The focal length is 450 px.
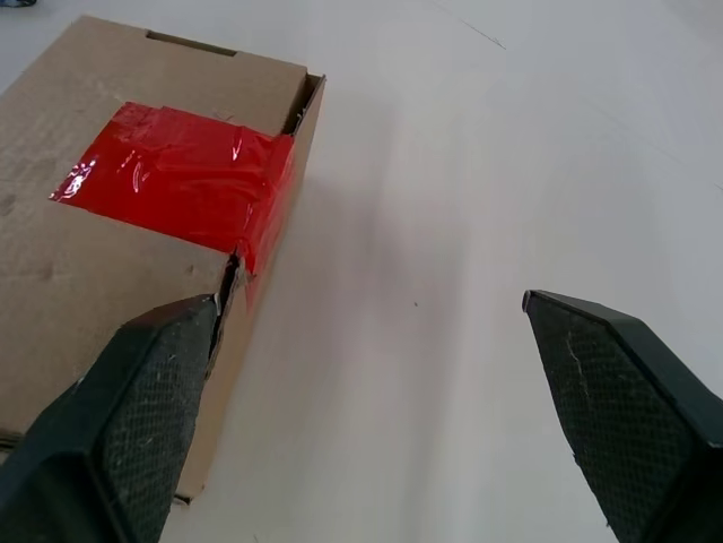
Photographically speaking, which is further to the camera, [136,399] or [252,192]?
[252,192]

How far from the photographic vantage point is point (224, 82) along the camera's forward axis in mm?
158

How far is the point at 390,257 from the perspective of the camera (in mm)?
197

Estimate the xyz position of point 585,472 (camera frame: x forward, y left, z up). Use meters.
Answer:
(0.078, -0.040, -0.036)

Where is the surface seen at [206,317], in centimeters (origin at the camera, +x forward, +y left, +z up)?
(9.2, 3.1, -1.0)

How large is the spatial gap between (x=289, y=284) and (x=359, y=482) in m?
0.079

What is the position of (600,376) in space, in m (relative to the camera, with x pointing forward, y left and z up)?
(0.074, -0.041, -0.018)

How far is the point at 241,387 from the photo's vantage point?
158 millimetres

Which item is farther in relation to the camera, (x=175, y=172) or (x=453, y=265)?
(x=453, y=265)

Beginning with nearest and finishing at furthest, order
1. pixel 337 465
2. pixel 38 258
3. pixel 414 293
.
pixel 38 258, pixel 337 465, pixel 414 293

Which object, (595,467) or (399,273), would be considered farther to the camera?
(399,273)

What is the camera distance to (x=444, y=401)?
16.3cm

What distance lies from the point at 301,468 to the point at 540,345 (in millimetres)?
90

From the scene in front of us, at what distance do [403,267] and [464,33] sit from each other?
0.198 m

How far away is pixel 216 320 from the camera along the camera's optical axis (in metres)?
0.109

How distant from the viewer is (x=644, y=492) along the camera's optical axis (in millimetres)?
64

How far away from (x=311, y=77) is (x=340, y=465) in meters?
0.140

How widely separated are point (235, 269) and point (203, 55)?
95mm

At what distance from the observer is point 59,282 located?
0.360 ft

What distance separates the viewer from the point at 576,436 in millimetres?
81

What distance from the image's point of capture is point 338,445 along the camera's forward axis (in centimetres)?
15.1

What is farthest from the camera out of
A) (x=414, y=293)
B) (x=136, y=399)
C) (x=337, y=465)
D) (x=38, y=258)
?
(x=414, y=293)

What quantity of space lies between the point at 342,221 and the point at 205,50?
0.087 meters
